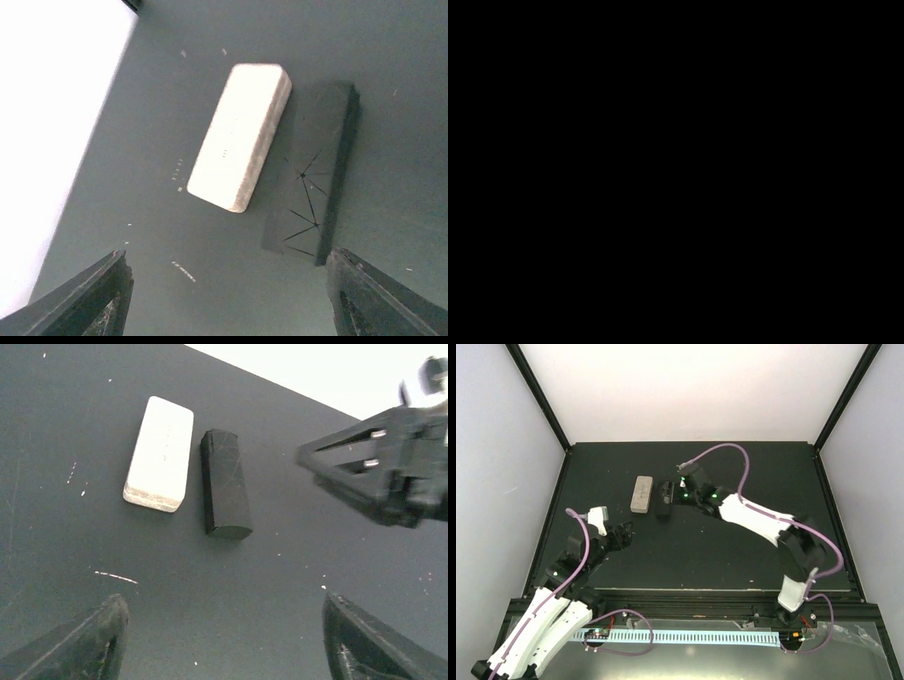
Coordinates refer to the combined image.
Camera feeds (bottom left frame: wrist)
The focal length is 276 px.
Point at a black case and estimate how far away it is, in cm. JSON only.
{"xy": [225, 484], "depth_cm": 36.1}
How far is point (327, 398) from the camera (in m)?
0.683
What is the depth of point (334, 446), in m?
0.215
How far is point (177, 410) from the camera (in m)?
0.380
